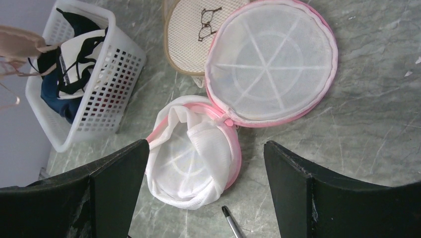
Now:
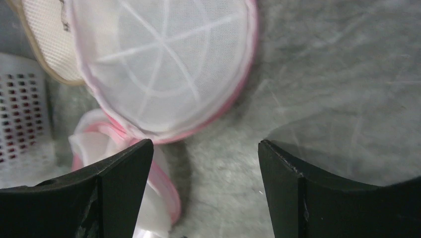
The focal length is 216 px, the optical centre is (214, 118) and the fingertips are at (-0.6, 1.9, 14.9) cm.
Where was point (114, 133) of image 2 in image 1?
[211, 112]
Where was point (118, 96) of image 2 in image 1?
[222, 90]
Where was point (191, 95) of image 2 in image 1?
[276, 103]
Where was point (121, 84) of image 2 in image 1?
[226, 83]
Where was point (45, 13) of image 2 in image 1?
[185, 27]
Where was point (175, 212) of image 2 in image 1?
[231, 182]
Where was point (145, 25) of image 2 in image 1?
[259, 55]
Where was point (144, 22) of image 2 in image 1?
[259, 53]
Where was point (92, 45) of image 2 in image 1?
[218, 55]
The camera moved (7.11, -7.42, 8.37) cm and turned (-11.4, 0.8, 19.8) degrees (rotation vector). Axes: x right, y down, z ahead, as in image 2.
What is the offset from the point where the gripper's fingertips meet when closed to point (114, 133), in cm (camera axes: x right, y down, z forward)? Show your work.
In image 1: (211, 112)
Lens distortion: small
With the camera's turn undone = (211, 112) rotated by (11.4, -0.8, -19.8) degrees = (199, 71)
Shift in x = 199 - 114 = 85 px
Pixels from centre = 199 - 214 = -15 px
Depth = (focal length * move right - pixels from centre * move ahead) / shift = (216 * 7.11 - (-15) * 8.37) / 85 = (1535.76 - (-125.55)) / 85 = 1661.31 / 85 = 19.5 cm
Right of the camera = (x - centre x) * depth / focal length = (114 - 214) * 19.5 / 216 = -9.0 cm
Down from the camera = (y - centre y) * depth / focal length = (133 - 118) * 19.5 / 216 = 1.4 cm
Offset = (right, down, depth) - fingertips = (-9.0, 1.4, 19.5) - (-0.6, 1.9, 14.9) = (-8.4, -0.5, 4.6) cm
Between the fingers? no
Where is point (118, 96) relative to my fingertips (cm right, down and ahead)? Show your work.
In image 1: (222, 90)
Lens distortion: small
With the camera's turn undone = (222, 90) rotated by (11.4, -0.8, -19.8) degrees = (201, 45)
Shift in x = 201 - 118 = 83 px
Pixels from centre = 201 - 214 = -13 px
Depth = (focal length * move right - pixels from centre * move ahead) / shift = (216 * 7.11 - (-13) * 8.37) / 83 = (1535.76 - (-108.81)) / 83 = 1644.57 / 83 = 19.8 cm
Right of the camera = (x - centre x) * depth / focal length = (118 - 214) * 19.8 / 216 = -8.8 cm
Down from the camera = (y - centre y) * depth / focal length = (96 - 118) * 19.8 / 216 = -2.0 cm
Offset = (right, down, depth) - fingertips = (-8.8, -2.0, 19.8) - (-0.6, 1.9, 14.9) = (-8.2, -3.9, 4.9) cm
Between the fingers? no
